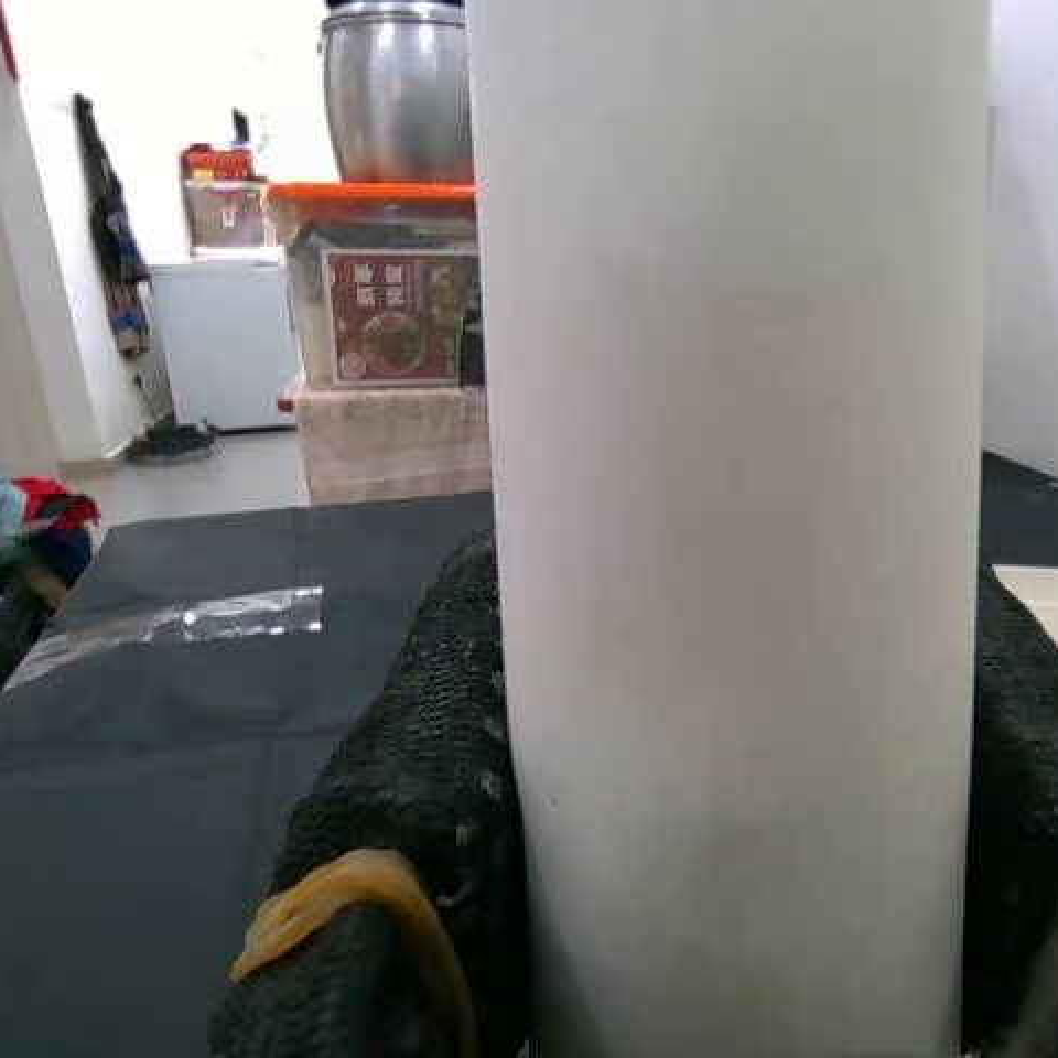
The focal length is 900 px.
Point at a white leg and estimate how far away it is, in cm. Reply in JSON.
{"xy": [728, 530], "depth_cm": 5.4}
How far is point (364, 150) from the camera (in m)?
1.152
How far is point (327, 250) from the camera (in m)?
1.112
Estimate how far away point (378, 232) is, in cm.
112.6
